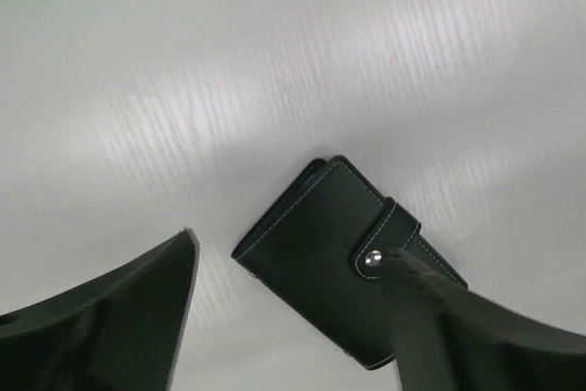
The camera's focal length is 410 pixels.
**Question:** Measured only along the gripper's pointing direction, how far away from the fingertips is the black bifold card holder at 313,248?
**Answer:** About 39 mm

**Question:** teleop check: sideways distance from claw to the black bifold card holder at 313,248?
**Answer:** 13 mm to the right

